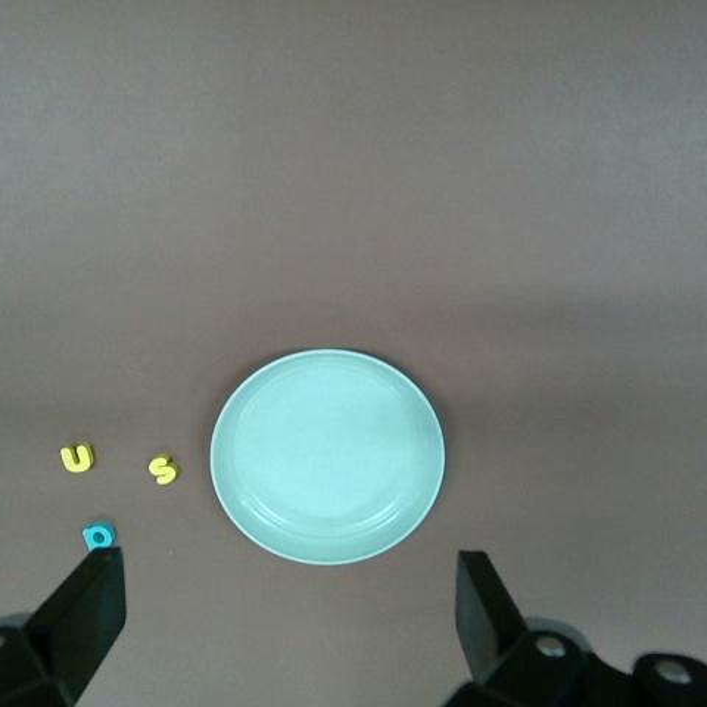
From the jaws, how far left or right is the blue plate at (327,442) in centimetres? Reply in plain English.
Answer: For the blue plate: 0.9 centimetres to the right.
how much further does the gripper need to advance to be level with the blue plate
Use centimetres. Reply in plain English.
Answer: It's 33.0 centimetres.
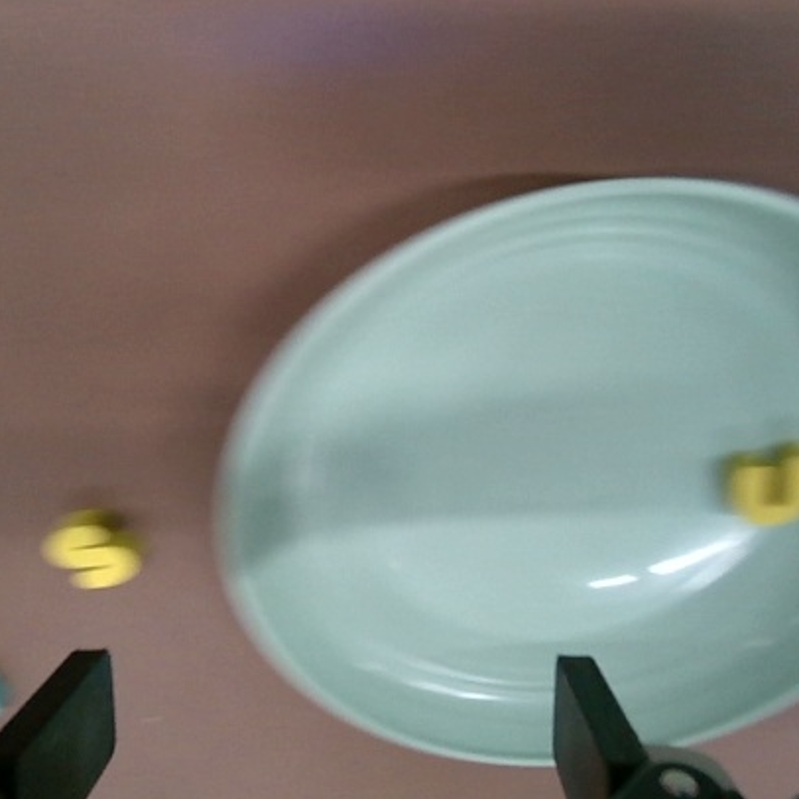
From the jaws, how far left or right is the blue plate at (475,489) in centimetres? Reply in plain English.
Answer: For the blue plate: 3.6 centimetres to the right.
how much further does the gripper need to advance to be level with the blue plate
Use centimetres. Reply in plain English.
Answer: It's 6.1 centimetres.
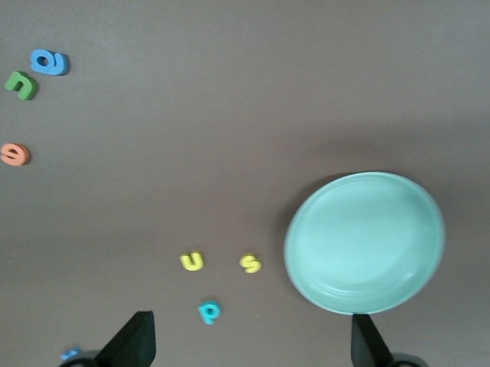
From the jaws, how far left or right is the blue plate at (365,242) in centimetres? Reply in plain English.
Answer: For the blue plate: 12.6 centimetres to the right.
how much further does the gripper need to advance to be level with the blue plate
Use centimetres. Reply in plain English.
Answer: It's 27.6 centimetres.
